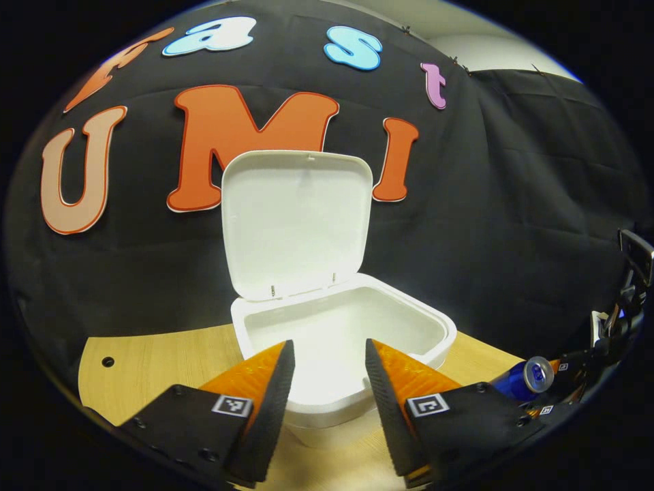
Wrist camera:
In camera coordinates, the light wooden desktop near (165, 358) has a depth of 37.3 cm.
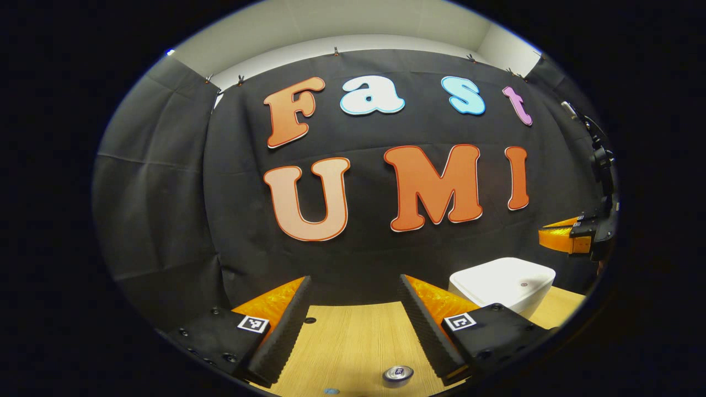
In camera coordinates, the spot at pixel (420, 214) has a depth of 54.5 cm.
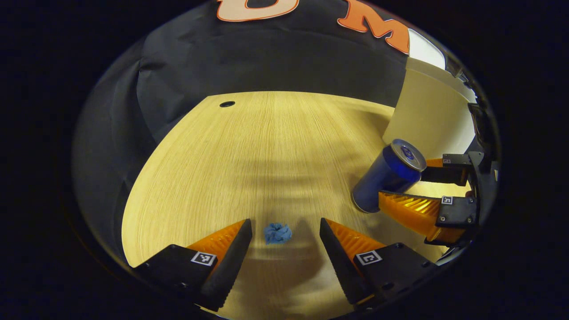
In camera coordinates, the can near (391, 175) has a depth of 11.7 cm.
